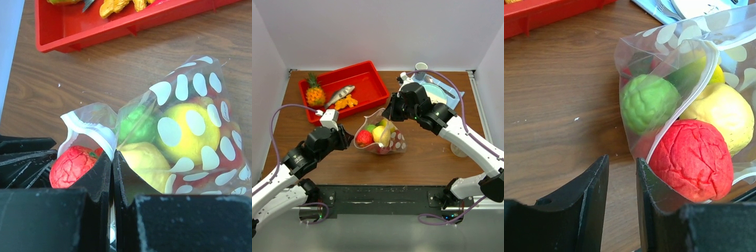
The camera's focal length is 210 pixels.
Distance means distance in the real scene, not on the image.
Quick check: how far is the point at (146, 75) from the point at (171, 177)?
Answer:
Around 26.7 cm.
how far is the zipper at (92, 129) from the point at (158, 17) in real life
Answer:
They're about 29.6 cm apart.
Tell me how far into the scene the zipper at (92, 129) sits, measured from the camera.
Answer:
15.3 cm, roughly.
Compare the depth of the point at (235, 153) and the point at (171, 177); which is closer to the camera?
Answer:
Pretty sure it's the point at (171, 177).
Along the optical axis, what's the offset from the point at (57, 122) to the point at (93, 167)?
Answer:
Close to -42.7 cm.
